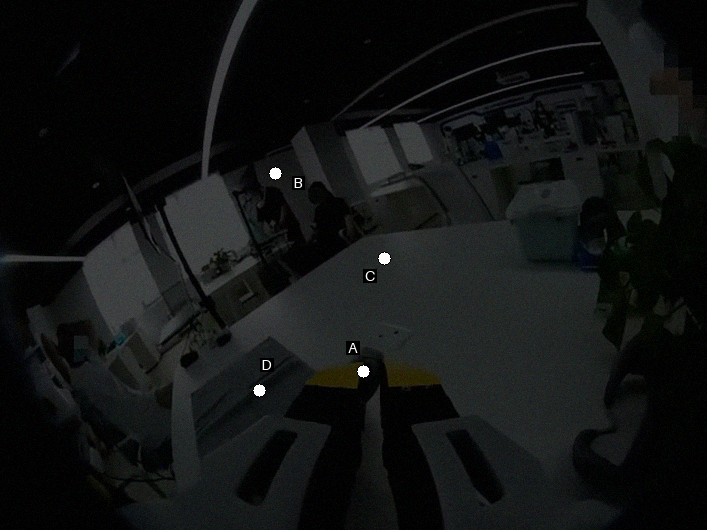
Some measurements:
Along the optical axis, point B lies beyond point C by 364.8 cm.
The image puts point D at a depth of 41.1 cm.
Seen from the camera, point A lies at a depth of 10.0 cm.
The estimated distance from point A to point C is 77.5 cm.
